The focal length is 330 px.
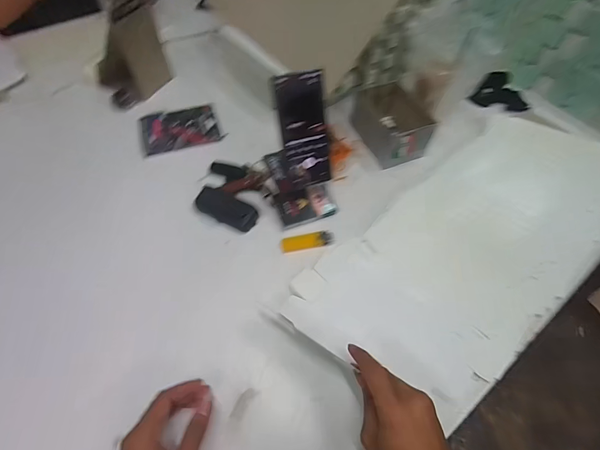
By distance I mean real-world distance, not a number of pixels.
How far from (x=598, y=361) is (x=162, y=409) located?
137.2cm

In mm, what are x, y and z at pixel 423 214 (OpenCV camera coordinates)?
(207, -18, 545)

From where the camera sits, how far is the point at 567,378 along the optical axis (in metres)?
1.037

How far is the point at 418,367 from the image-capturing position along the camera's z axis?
1.363ft

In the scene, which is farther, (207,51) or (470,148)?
(207,51)

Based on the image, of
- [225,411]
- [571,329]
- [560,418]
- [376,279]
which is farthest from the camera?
[571,329]

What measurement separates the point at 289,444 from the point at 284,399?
0.048m

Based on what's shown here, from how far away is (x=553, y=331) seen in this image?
1092 mm

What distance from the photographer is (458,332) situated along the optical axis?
443 mm

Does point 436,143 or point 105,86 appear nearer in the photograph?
point 436,143

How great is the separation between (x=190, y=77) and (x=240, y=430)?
0.714 m

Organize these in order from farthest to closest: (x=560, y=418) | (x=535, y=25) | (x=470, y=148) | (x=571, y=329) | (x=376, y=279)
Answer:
1. (x=571, y=329)
2. (x=560, y=418)
3. (x=535, y=25)
4. (x=470, y=148)
5. (x=376, y=279)

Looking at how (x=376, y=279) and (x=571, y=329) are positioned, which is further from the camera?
(x=571, y=329)

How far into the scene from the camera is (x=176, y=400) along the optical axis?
34.5 cm

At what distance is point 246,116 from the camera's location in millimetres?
681

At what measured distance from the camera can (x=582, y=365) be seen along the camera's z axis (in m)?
1.061

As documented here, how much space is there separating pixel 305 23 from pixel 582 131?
656 millimetres

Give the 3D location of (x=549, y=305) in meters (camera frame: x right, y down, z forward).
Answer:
(0.361, 0.117, 0.470)

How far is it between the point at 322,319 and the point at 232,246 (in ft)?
0.591

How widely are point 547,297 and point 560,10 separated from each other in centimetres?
59.9

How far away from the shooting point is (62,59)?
79.0 cm

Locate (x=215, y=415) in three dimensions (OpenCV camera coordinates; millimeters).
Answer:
(-100, 227, 386)

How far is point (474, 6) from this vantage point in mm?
779
